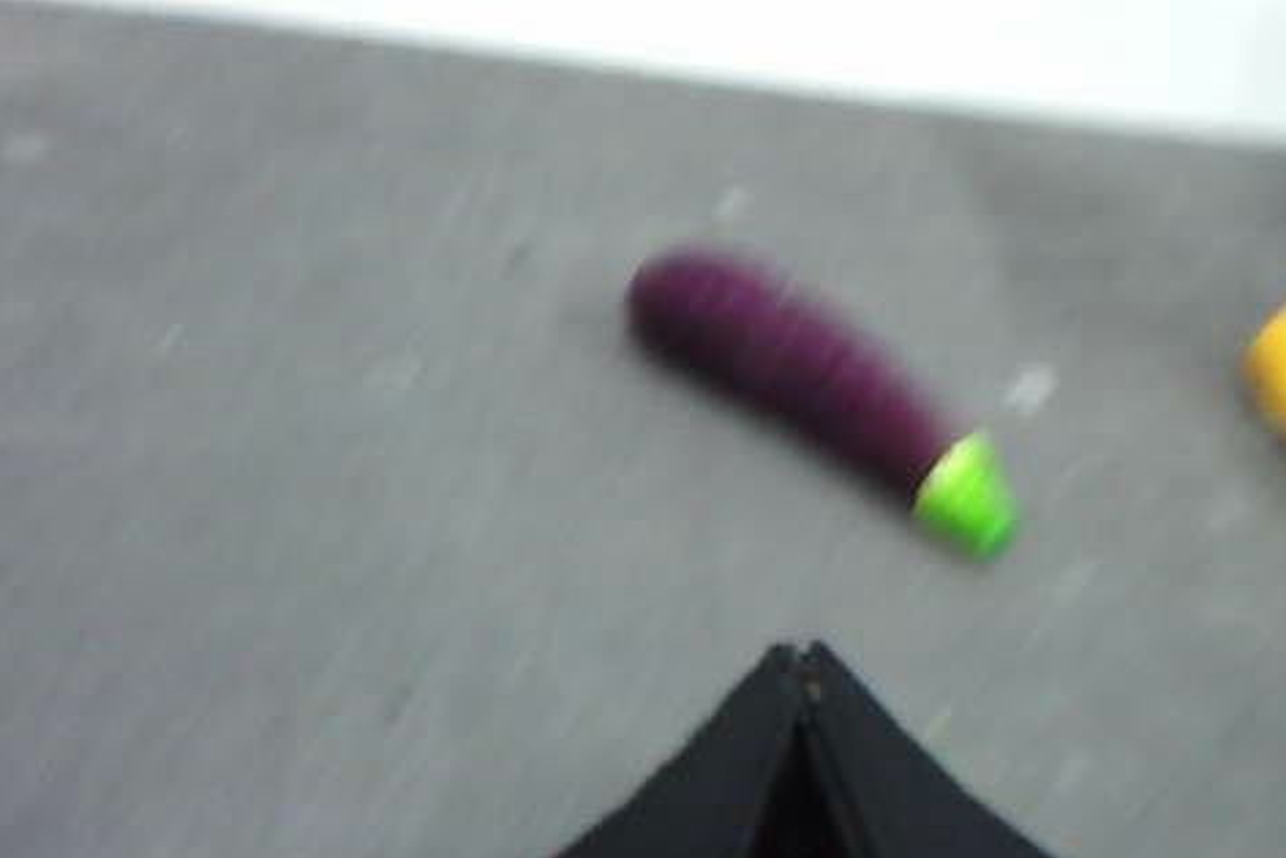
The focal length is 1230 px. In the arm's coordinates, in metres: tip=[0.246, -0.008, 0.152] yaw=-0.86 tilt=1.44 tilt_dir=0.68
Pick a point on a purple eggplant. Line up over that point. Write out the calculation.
Purple eggplant: pixel (821, 393)
Where the gripper would land: below the image
Error right in the image: about 0.023 m
Error up in the image: about 0.264 m
Image right, in the arm's axes = (cos(yaw), sin(yaw)) = (cos(-0.86), sin(-0.86)) = (0.652, -0.758)
Image up, in the arm's axes = (-sin(yaw), cos(yaw)) = (0.758, 0.652)
Move = error right * image right + error up * image up = 0.023 * (0.652, -0.758) + 0.264 * (0.758, 0.652) = (0.215, 0.155) m
Goal = tip + move = (0.246, -0.008) + (0.215, 0.155) = (0.461, 0.147) m
Length of the move = sqrt(0.215^2 + 0.155^2) = 0.265 m
Lined up to begin with (within 0.02 m)? 0.265 >= 0.02, so no
